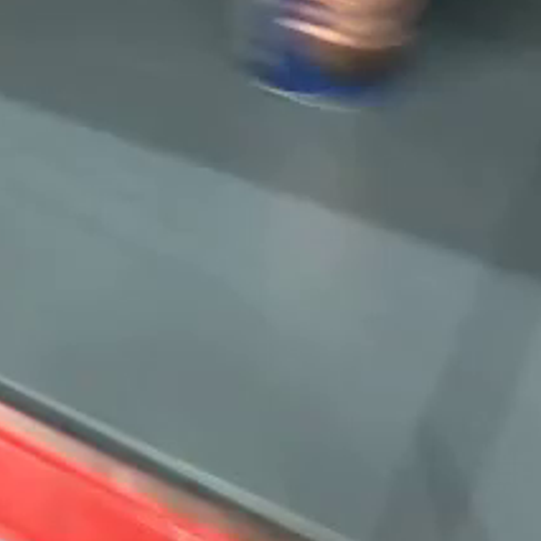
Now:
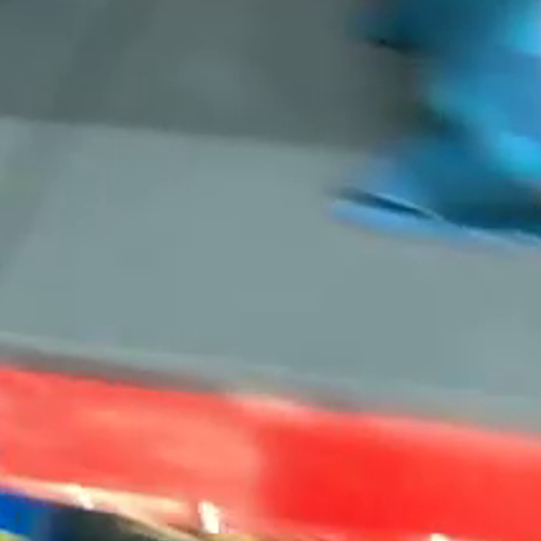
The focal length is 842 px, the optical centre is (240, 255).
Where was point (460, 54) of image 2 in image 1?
out of view
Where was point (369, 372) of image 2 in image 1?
out of view
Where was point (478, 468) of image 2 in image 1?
out of view
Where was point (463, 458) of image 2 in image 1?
out of view
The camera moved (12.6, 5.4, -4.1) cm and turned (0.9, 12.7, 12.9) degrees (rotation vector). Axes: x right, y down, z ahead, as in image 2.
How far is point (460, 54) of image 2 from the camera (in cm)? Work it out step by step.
In image 1: out of view, so can't triangulate
Depth by eye: about 27.5 cm
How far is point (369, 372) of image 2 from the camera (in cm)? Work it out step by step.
In image 1: out of view, so can't triangulate
Depth by eye: about 25.3 cm
